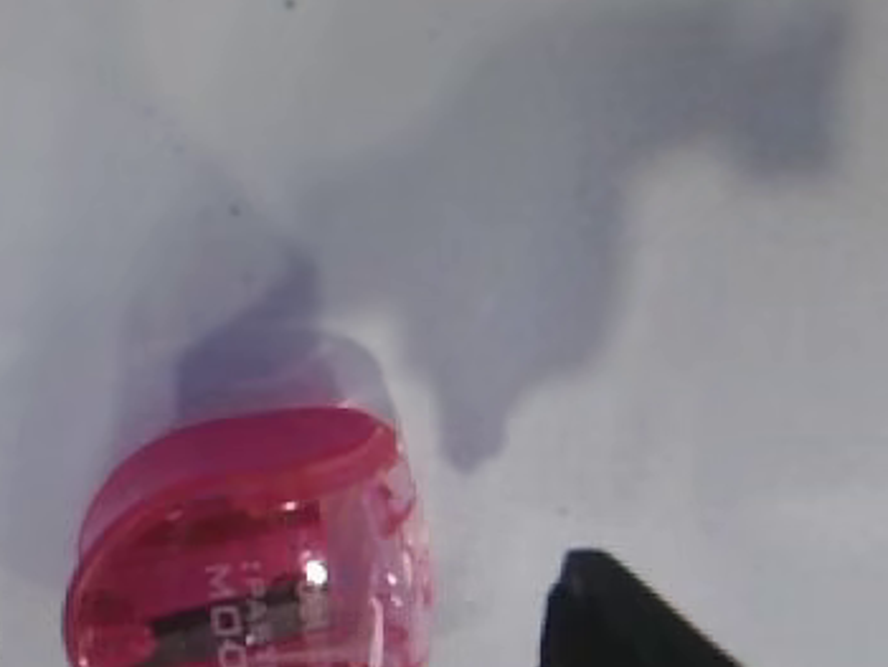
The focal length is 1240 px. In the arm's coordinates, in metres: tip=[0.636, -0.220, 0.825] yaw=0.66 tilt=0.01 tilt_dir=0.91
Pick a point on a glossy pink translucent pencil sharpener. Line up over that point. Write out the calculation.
Glossy pink translucent pencil sharpener: at (247, 592)
Spot straight below the gripper: (256, 524)
Gap right in the picture ≈ -0.001 m
Gap up in the picture ≈ -0.008 m
Picture right, in the arm's axes = (cos(yaw), sin(yaw)) = (cos(0.66), sin(0.66)) = (0.790, 0.613)
Picture up, in the arm's axes = (-sin(yaw), cos(yaw)) = (-0.613, 0.790)
Move = gap right * picture right + gap up * picture up = -0.001 * (0.790, 0.613) + (-0.008) * (-0.613, 0.790) = (0.004, -0.007) m
Target = tip + move = (0.636, -0.220) + (0.004, -0.007) = (0.640, -0.227) m
Distance to move = sqrt(0.004^2 + (-0.007)^2) = 0.008 m
Lined up before the move (within 0.02 m)? 0.008 < 0.02, so yes
